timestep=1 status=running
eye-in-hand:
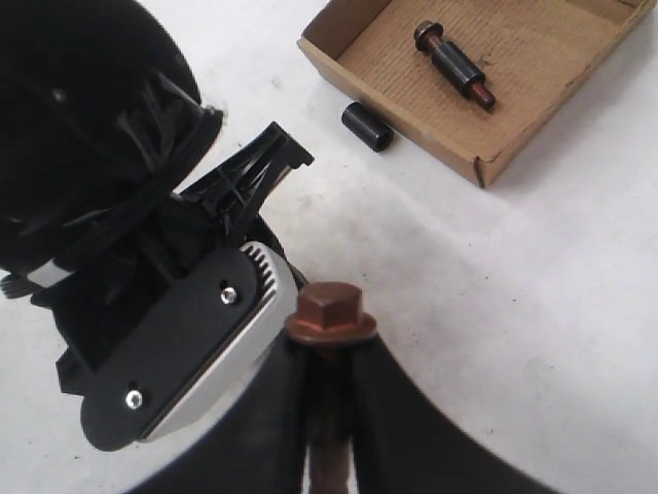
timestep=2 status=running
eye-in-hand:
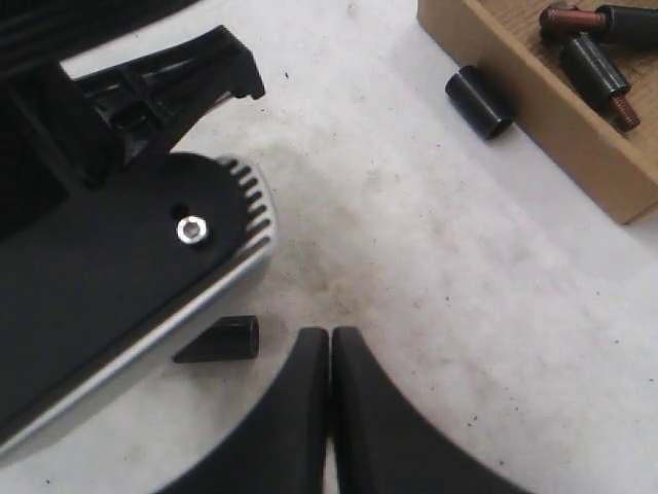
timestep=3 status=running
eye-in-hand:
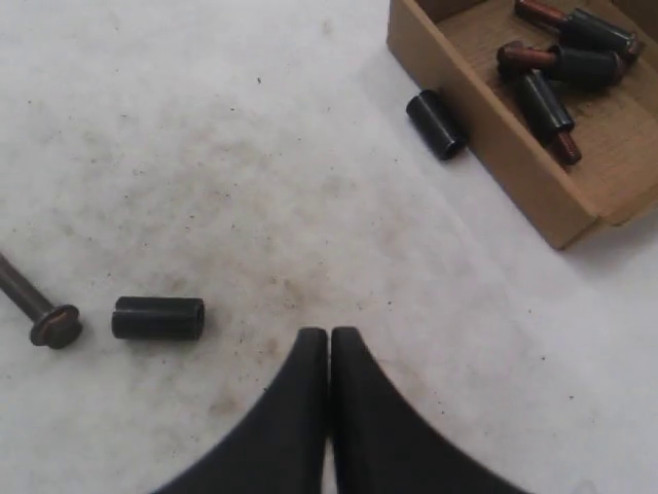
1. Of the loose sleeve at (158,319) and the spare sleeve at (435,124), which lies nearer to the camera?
The loose sleeve.
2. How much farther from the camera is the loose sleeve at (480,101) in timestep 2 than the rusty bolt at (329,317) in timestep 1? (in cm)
13.7 cm.
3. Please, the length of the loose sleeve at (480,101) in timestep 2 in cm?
3.7 cm.
